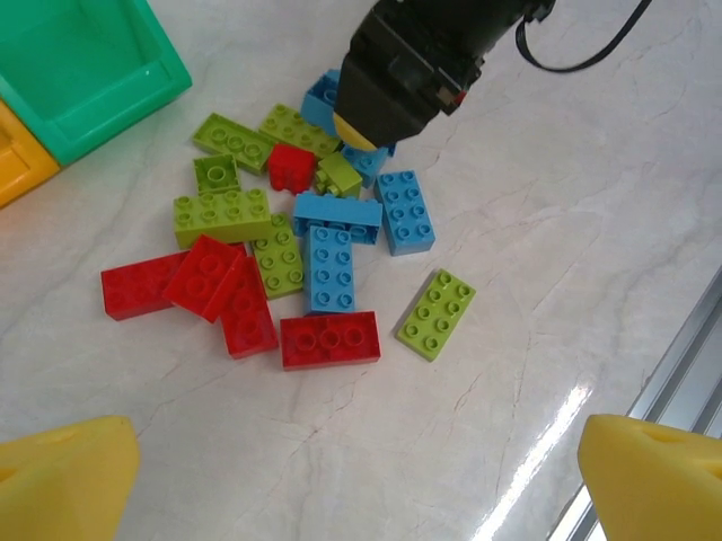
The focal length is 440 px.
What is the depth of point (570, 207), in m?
0.38
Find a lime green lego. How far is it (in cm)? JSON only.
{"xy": [445, 301], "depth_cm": 32.3}
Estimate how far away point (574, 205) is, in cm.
37.9
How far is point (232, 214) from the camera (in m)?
0.30
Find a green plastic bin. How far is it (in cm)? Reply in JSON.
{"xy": [88, 67], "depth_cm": 38.5}
